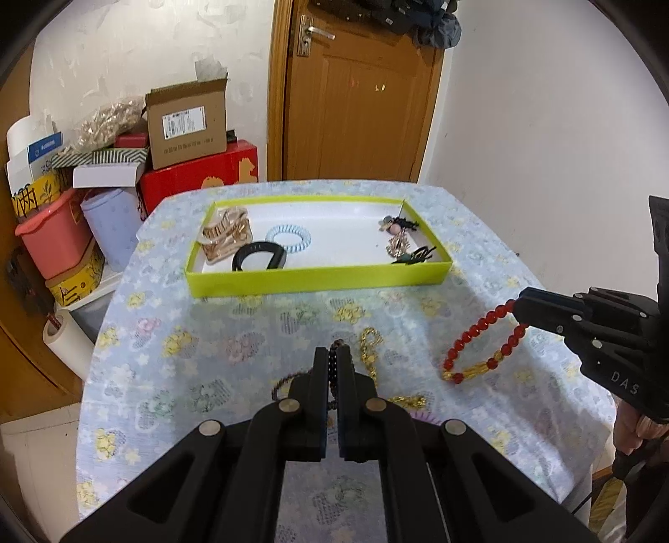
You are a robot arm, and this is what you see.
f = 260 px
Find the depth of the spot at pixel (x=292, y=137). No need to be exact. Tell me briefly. 878mm from the camera.
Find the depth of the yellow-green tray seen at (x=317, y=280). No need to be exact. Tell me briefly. 245mm from the camera.
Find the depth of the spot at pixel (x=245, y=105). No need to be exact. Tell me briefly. 727mm from the camera.
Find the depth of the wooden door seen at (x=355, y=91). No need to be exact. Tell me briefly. 848mm from the camera.
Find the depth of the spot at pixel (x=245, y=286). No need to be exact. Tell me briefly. 234mm from the camera.
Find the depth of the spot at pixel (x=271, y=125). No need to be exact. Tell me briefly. 819mm from the camera.
